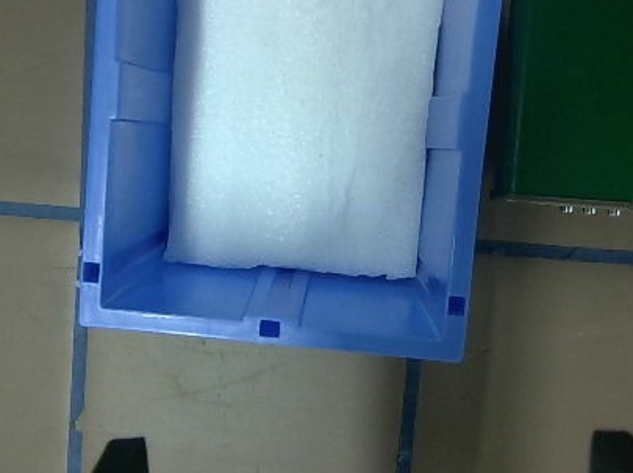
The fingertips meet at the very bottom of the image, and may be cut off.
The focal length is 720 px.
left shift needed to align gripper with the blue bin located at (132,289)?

yes

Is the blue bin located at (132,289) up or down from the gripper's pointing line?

Move the gripper down.

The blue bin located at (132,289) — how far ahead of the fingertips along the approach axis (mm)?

Estimated 252 millimetres.

